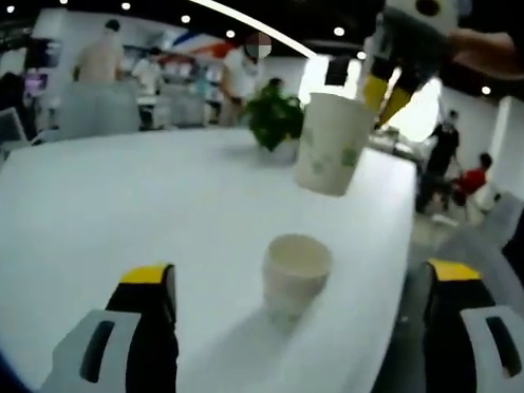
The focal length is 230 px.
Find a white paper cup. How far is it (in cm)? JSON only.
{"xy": [339, 122], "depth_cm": 17.2}
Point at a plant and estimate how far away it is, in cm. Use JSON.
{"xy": [276, 115], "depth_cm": 78.9}
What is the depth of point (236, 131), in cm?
141.2
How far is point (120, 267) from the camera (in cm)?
23.4
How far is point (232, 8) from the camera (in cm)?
323.9
